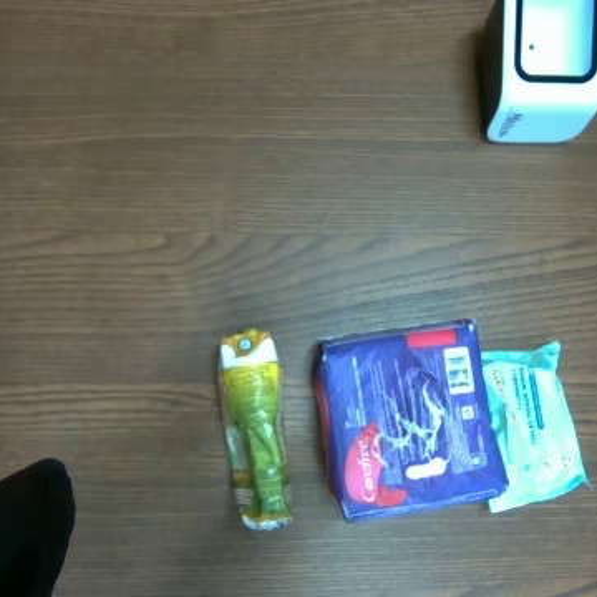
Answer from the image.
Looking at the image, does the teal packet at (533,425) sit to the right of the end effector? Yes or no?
yes
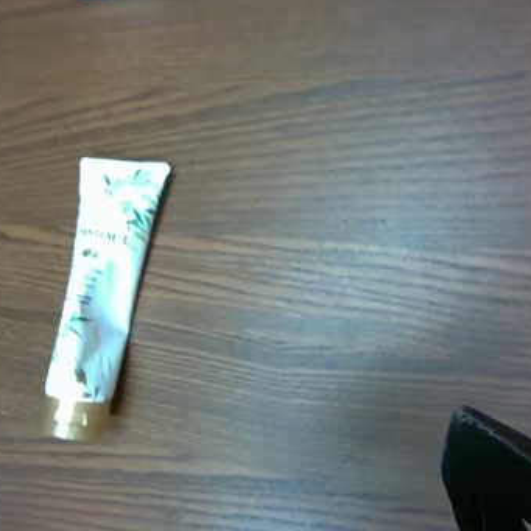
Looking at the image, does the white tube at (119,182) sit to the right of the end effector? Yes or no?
no
